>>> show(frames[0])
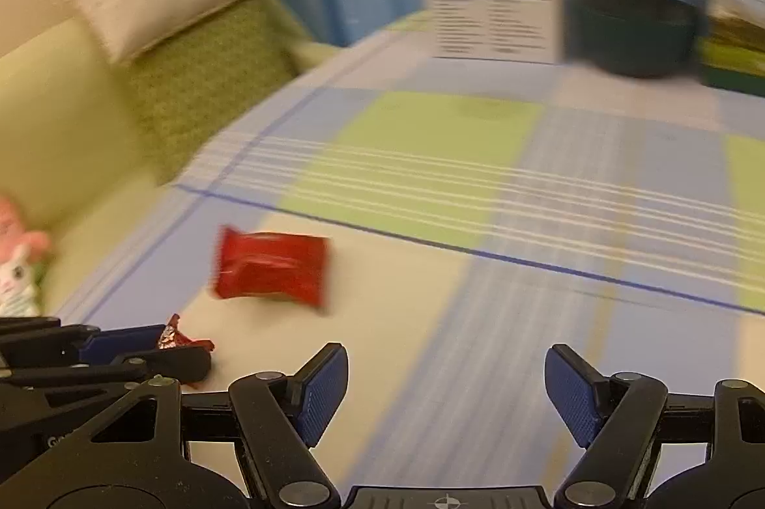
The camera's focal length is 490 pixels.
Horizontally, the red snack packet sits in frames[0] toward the left.
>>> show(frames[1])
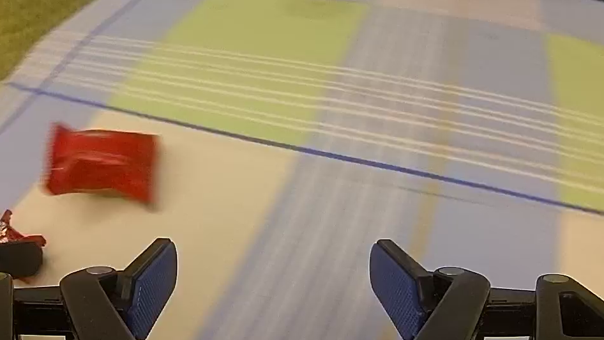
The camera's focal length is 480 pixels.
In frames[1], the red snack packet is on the left.
